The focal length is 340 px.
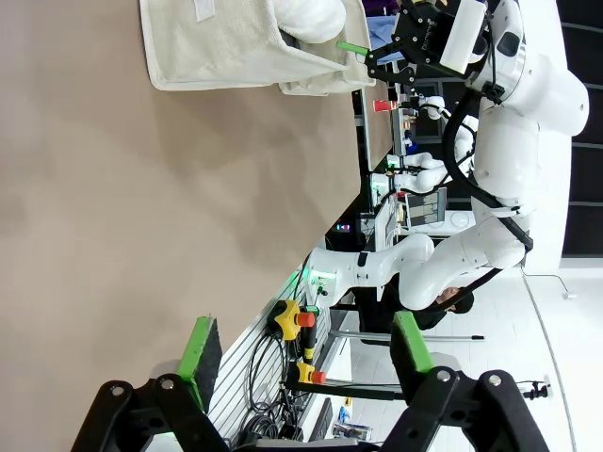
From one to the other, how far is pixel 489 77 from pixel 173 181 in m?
0.362

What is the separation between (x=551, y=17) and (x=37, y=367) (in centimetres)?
471.6

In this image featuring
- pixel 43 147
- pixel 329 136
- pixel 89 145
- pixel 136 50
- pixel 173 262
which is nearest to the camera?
pixel 43 147

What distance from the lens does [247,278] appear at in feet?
1.520

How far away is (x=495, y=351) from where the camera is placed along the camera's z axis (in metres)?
2.723

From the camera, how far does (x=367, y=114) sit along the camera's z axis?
1.943 metres

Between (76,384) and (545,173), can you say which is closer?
(76,384)

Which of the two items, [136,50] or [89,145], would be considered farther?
[136,50]

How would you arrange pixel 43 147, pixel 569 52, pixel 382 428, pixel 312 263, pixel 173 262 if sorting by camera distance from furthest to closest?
pixel 569 52, pixel 382 428, pixel 312 263, pixel 173 262, pixel 43 147

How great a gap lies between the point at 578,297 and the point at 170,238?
426.4 cm

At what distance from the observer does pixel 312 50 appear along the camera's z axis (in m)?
0.483

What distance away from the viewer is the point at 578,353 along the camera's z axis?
2.252 metres

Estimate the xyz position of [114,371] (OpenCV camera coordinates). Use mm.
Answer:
(-161, 121, 248)

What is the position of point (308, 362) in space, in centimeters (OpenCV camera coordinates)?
(2.4, 39.4, 98.1)

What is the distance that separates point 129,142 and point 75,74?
0.267ft

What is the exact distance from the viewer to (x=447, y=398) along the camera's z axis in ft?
0.280

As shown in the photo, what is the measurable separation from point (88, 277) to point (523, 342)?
139.58 inches

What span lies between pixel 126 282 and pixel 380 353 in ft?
10.541

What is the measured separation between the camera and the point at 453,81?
3789mm

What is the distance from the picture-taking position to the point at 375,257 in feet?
3.385

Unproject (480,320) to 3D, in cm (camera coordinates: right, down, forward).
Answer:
(190.2, 94.5, 319.5)

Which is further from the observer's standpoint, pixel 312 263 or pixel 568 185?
pixel 568 185

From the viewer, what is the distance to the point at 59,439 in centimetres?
18.1
